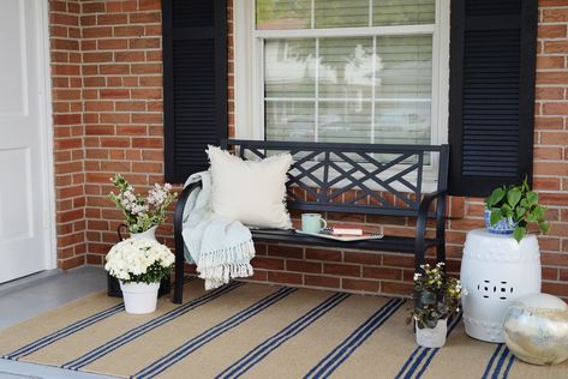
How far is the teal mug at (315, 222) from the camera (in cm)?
480.9
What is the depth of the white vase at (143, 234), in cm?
509.0
